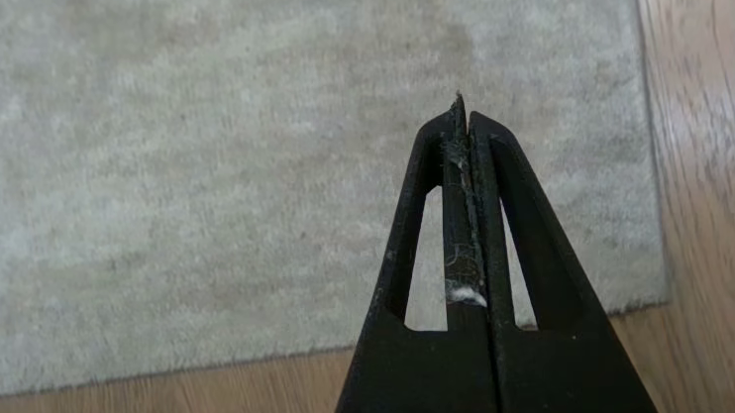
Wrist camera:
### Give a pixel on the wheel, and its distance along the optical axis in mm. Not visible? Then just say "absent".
absent

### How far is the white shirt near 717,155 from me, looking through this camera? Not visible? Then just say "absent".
absent

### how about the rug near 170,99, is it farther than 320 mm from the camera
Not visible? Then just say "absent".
Yep.

